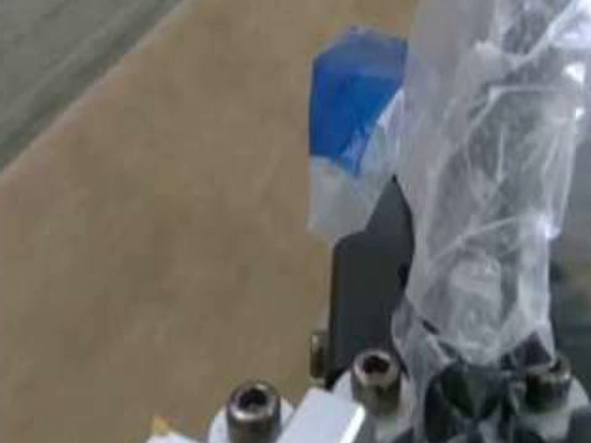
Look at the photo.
Question: Guess how far the spot at pixel (x=87, y=96) is from the lens. Give it in millimeters.
Answer: About 592 millimeters.

Question: Length of the straight line joining the spot at pixel (x=261, y=94) and the spot at pixel (x=237, y=196)? Give it in millimeters.
Answer: About 104 millimeters.

Question: which is nearer, the spot at pixel (x=261, y=94) or the spot at pixel (x=397, y=274)
Answer: The spot at pixel (x=397, y=274).

Question: Estimate the real-world distance between the spot at pixel (x=265, y=48) and the spot at pixel (x=234, y=146). Give it in millimeters.
Answer: About 113 millimeters.

Question: Tell me how far into the scene the spot at pixel (x=234, y=146) sits, measured from the camera. Give it in millimeters.
Answer: About 608 millimeters.

Question: What's the distance between the spot at pixel (x=87, y=96) and the spot at pixel (x=397, y=274)? Give it in millimeters.
Answer: About 523 millimeters.

Question: For this image, is the camera closer to the spot at pixel (x=237, y=196) or not, when compared with the spot at pixel (x=265, y=48)? (Y/N)
Answer: Y.

